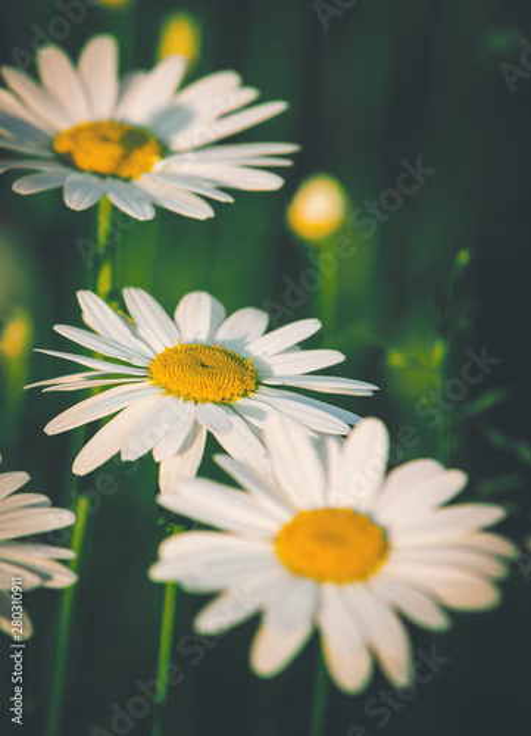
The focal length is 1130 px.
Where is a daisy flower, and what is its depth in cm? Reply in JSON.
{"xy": [333, 552], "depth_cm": 15.0}
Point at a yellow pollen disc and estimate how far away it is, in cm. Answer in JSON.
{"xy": [331, 545], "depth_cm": 15.2}
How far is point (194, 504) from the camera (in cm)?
15.2
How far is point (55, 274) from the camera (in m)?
0.27
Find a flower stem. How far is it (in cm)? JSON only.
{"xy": [105, 249], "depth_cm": 19.8}
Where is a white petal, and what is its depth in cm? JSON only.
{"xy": [219, 507], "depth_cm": 15.5}
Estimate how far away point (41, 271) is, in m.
0.27
